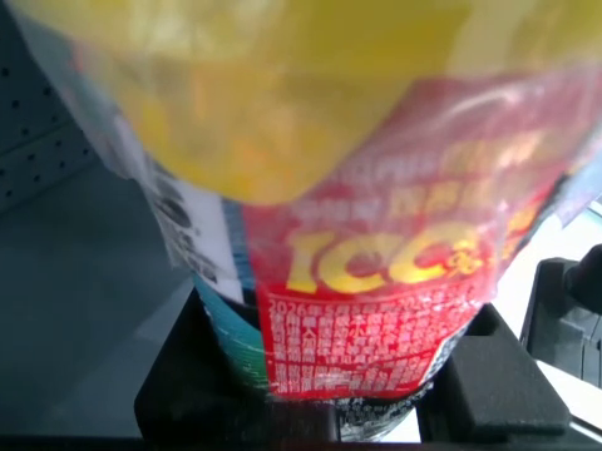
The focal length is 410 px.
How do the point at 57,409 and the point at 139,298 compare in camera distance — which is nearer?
the point at 57,409

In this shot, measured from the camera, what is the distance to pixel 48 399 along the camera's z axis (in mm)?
237

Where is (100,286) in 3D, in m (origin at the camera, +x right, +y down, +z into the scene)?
(-0.147, 0.045, 0.295)

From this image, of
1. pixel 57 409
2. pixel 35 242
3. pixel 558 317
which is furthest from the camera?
pixel 558 317

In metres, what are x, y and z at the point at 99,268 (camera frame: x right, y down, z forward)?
(-0.152, 0.033, 0.304)

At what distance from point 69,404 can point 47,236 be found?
0.131 m

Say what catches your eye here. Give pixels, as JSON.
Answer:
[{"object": "can", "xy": [368, 277]}]

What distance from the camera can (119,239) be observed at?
0.326 m

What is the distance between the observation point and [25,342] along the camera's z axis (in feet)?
0.829

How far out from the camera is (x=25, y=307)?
266 millimetres

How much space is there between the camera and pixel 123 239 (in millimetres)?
327

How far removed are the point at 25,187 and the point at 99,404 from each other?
17.7 centimetres

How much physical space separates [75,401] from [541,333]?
1.594 ft

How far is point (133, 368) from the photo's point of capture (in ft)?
0.870

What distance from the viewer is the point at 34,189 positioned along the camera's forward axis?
31.6 cm

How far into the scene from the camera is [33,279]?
28.0cm

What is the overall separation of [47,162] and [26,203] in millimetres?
37

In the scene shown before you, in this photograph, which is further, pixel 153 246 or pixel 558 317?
pixel 558 317
